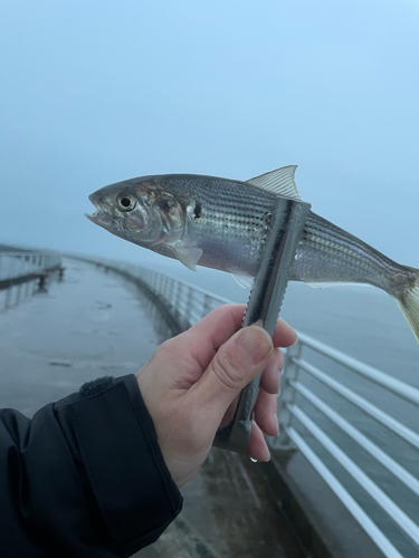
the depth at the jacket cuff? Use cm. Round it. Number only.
36
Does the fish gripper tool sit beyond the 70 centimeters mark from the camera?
Nope.
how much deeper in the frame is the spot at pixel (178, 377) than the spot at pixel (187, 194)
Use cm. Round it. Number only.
12
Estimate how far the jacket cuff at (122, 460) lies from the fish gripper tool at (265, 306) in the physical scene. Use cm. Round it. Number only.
14
